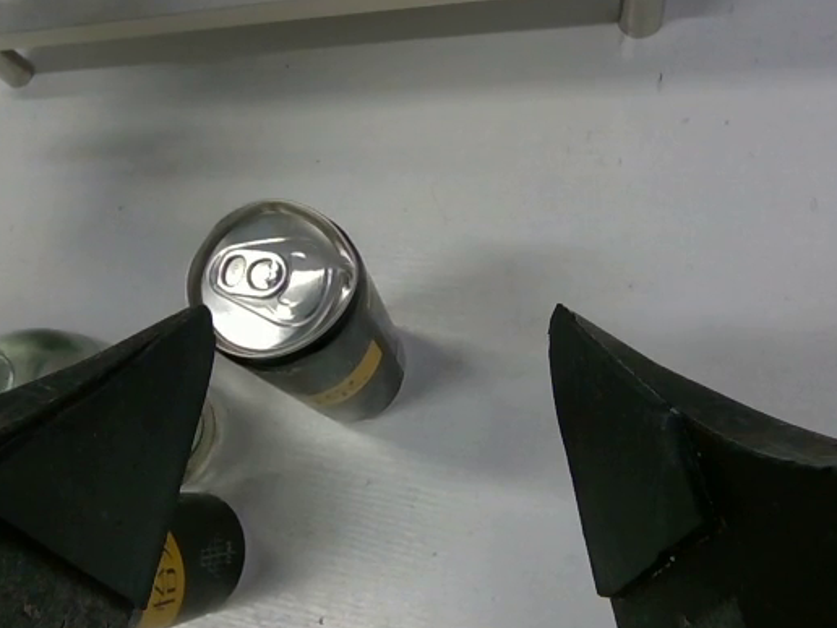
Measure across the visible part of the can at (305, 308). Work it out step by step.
Physical size: about 5.3 cm
Endpoints: (263, 379), (348, 239)
Size in the image = sqrt((348 - 263)^2 + (379 - 239)^2) = 164 px
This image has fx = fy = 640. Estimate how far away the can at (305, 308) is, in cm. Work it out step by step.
Distance from the camera = focal length * physical size / size in the image = 640 * 5.3 / 164 = 20.7 cm
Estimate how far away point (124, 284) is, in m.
0.40
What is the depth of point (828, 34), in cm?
34.3
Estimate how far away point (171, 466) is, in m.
0.12
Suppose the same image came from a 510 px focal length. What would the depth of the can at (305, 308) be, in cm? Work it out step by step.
Distance from the camera = focal length * physical size / size in the image = 510 * 5.3 / 164 = 16.5 cm
